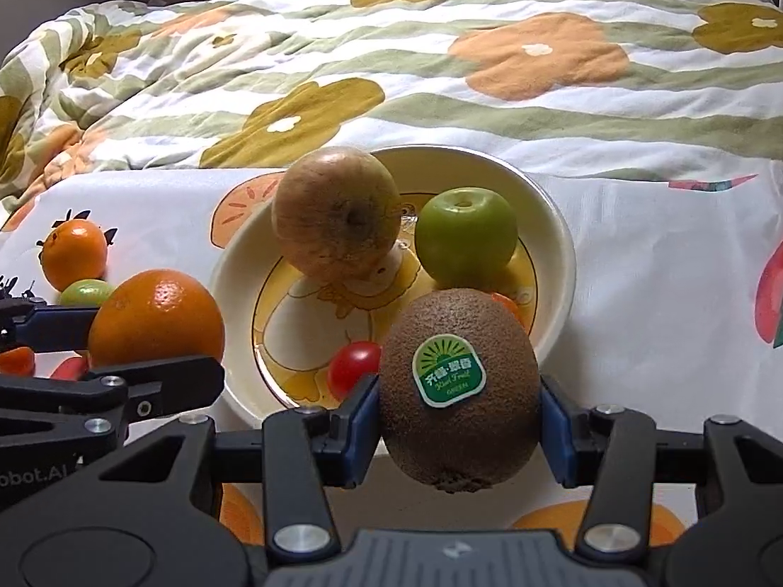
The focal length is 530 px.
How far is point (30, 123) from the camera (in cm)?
88.0
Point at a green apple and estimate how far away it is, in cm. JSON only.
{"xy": [465, 229], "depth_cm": 25.7}
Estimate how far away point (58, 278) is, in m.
0.324
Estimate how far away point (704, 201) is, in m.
0.305
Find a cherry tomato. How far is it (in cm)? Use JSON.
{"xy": [362, 357], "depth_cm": 23.7}
